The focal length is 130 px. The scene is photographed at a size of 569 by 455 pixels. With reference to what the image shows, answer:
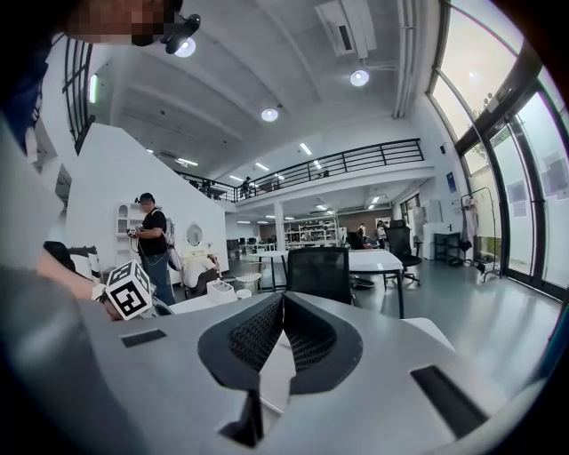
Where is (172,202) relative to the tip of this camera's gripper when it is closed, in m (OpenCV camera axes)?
(-2.531, -0.605, 2.386)

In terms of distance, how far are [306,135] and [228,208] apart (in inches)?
172.81

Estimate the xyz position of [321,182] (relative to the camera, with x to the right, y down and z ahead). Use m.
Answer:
(1.186, -1.407, 4.081)

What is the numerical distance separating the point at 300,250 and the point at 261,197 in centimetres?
439.0

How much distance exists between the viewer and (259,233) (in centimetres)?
817.8

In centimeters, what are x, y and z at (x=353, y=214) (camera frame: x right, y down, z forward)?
(366.7, -62.6, 661.3)

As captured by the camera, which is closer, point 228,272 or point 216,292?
point 216,292

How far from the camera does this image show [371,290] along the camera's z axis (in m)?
1.96

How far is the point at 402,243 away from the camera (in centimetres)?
201.5

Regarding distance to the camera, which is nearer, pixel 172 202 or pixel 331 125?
pixel 172 202

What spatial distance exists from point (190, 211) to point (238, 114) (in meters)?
4.32

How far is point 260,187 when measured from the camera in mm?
5771

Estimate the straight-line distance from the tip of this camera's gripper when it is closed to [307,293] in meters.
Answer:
0.91

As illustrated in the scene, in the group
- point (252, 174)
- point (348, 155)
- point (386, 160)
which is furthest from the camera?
point (252, 174)

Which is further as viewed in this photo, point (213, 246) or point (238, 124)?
point (238, 124)

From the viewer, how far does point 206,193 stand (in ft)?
17.05

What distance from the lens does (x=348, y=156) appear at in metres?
3.80

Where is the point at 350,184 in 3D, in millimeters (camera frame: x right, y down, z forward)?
(2025, -1285, 3730)

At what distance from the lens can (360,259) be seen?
1343 millimetres

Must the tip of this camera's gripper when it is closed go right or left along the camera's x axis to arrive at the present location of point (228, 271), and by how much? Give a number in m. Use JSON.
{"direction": "left", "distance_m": 1.726}

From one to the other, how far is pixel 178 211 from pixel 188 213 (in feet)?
0.91

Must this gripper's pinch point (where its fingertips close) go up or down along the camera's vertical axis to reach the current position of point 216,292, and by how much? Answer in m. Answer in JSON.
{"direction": "down", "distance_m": 0.299}

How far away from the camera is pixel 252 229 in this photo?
800.9 cm

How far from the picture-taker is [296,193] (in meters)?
4.58

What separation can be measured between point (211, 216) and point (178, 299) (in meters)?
2.42

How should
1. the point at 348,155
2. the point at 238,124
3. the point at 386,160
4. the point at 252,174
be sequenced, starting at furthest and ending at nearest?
the point at 252,174
the point at 238,124
the point at 348,155
the point at 386,160

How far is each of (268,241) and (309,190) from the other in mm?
4345
